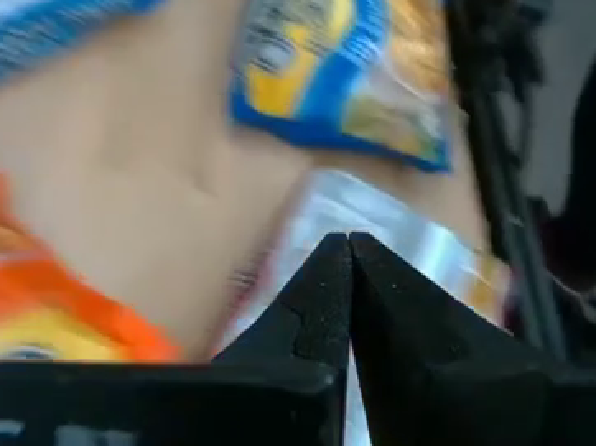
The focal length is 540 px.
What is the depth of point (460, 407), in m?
0.050
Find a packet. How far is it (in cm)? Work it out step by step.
Pixel: (343, 65)
Opposite edges: (243, 27), (448, 68)
Size in pixels = √((448 − 243)² + (68 − 27)²) = 209 px
Actual size ≈ 11.2 cm
Depth = focal length × actual size ÷ size in pixels = 540 × 11.2 ÷ 209 = 28.9 cm
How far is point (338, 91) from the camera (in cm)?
26.0
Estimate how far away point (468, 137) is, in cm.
30.9
